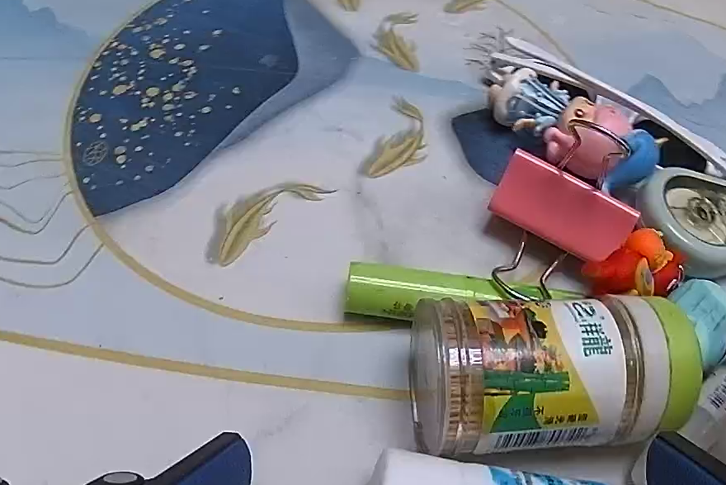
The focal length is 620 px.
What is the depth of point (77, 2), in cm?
26.9
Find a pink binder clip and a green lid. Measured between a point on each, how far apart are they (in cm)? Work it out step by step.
Pink binder clip: at (536, 196), depth: about 21.8 cm
Green lid: at (683, 345), depth: about 16.9 cm
Gap across the image: about 6.1 cm
Depth gap = 21.8 - 16.9 = 4.9 cm
Distance = sqrt(gap across the image^2 + depth gap^2) = sqrt(6.1^2 + 4.9^2) = 7.8 cm
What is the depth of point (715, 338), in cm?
20.6
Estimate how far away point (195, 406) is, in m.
0.176
